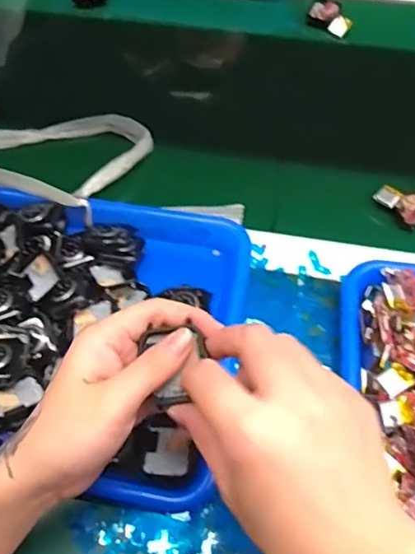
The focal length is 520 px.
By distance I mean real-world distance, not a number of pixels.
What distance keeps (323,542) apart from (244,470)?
0.047 meters

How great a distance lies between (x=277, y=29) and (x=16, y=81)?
1.732 ft

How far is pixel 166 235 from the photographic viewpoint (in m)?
0.479

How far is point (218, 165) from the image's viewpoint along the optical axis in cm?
54.3

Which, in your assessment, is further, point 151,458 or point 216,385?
point 151,458

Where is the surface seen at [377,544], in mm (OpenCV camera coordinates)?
(74, 116, 223)

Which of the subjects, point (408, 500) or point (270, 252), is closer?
point (408, 500)

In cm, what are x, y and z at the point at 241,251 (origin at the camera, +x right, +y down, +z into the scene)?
(2.9, -2.1, 45.6)

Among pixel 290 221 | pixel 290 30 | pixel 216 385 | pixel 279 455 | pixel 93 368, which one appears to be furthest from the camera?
pixel 290 30

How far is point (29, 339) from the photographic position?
0.405 metres

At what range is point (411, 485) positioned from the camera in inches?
13.09

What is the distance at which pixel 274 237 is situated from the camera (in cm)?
49.7

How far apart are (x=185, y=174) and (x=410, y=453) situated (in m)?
0.340

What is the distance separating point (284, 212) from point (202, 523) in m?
0.294

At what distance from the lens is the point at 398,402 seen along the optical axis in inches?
14.34

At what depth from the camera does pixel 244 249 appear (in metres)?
0.457

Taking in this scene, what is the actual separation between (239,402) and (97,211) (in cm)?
29.4

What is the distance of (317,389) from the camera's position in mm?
237

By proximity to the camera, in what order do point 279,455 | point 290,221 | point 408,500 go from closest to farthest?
point 279,455 < point 408,500 < point 290,221

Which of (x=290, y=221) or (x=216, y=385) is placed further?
(x=290, y=221)

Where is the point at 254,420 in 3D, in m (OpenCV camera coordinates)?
(0.020, 0.061, 0.221)

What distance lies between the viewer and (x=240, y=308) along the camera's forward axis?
43.4cm

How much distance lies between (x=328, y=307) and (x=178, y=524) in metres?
0.219
